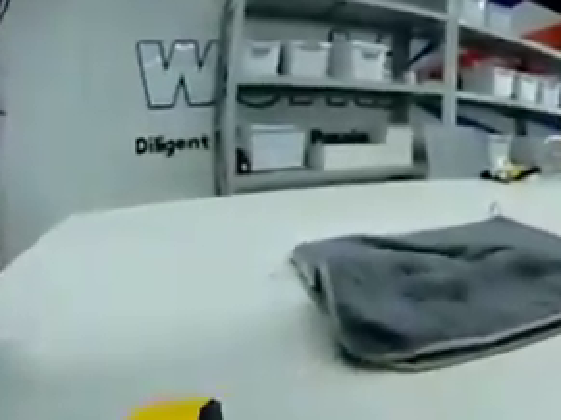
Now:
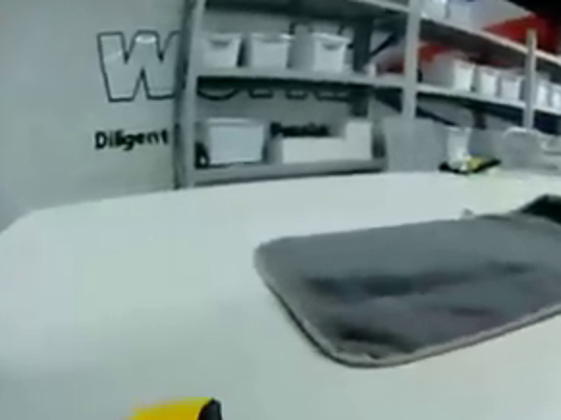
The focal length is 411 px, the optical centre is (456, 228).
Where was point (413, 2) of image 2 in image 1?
[451, 10]
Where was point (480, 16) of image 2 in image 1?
[519, 23]
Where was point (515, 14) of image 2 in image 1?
[553, 20]
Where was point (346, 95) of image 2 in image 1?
[386, 102]
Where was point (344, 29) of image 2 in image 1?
[382, 37]
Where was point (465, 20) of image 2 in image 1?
[504, 27]
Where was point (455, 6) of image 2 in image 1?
[494, 13]
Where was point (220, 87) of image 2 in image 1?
[260, 95]
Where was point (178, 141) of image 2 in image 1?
[219, 147]
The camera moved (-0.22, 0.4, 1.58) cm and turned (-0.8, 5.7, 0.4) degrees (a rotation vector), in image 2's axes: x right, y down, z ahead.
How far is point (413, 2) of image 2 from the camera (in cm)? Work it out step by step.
Match in image 1: (451, 10)
Lens distortion: too large to triangulate
Depth by eye ~ 261.5 cm
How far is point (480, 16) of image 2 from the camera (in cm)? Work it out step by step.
Match in image 1: (519, 23)
Lens distortion: too large to triangulate
Depth by eye ~ 418.1 cm
